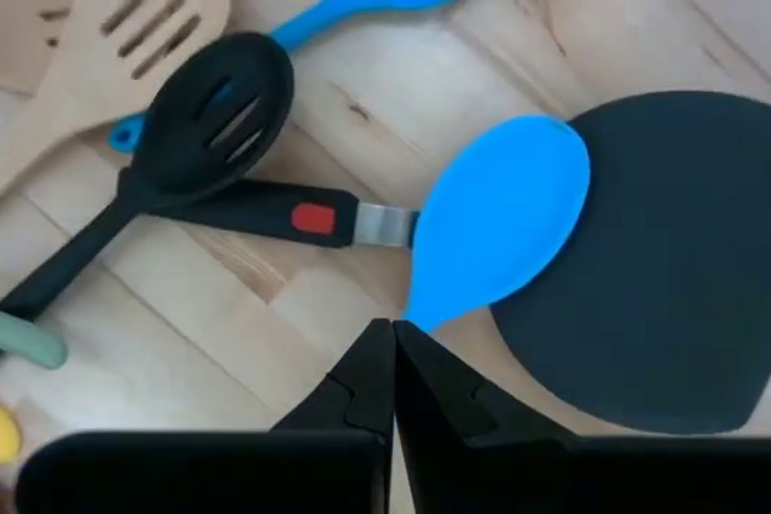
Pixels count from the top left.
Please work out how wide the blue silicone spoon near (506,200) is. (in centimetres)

6

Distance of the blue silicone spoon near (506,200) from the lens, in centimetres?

19

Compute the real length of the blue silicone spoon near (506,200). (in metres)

0.10

